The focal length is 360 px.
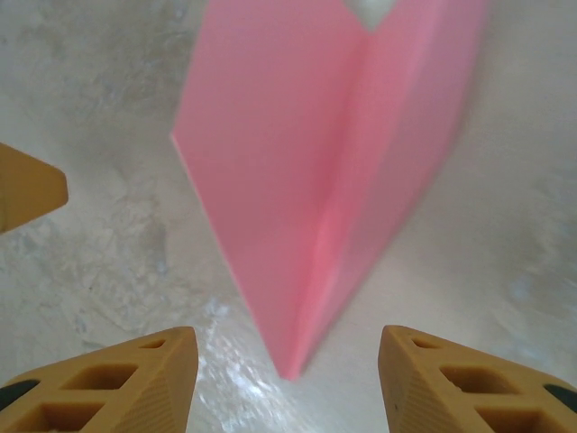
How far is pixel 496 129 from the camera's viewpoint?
17.2 cm

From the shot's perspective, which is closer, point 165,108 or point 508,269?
point 508,269

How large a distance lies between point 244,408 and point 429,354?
0.154 m

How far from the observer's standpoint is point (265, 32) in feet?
0.493

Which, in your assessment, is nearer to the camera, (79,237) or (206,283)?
(206,283)

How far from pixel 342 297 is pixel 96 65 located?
0.849 feet

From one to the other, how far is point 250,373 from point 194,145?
13.2 centimetres

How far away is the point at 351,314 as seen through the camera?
0.601 feet

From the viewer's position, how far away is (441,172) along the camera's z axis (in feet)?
0.584

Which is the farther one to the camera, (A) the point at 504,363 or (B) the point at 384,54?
(B) the point at 384,54

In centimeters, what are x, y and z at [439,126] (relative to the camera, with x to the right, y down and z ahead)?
(7.8, -4.5, 18.1)

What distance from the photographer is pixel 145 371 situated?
0.224 ft

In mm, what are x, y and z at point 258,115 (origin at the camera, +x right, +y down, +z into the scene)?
(-12, -43, 154)

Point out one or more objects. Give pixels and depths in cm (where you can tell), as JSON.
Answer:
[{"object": "pink paper", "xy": [297, 180]}, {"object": "desk", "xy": [91, 108], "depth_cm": 27.3}]

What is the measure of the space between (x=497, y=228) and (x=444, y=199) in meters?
0.027

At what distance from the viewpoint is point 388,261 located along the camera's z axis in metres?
0.181

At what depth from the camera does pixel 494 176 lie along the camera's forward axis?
0.555ft

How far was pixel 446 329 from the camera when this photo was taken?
167mm
